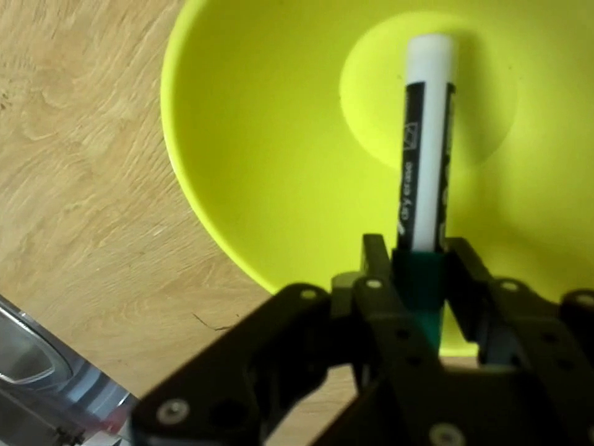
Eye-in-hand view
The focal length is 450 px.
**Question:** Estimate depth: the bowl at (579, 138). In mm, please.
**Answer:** About 152 mm from the camera.

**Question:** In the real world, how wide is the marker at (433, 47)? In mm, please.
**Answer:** Something like 16 mm.

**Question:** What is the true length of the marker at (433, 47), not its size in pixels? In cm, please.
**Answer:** I make the marker at (433, 47) about 7.5 cm.

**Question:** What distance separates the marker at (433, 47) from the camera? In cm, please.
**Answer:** About 15.6 cm from the camera.

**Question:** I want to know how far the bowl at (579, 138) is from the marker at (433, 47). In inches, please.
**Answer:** Roughly 2.3 in in a straight line.

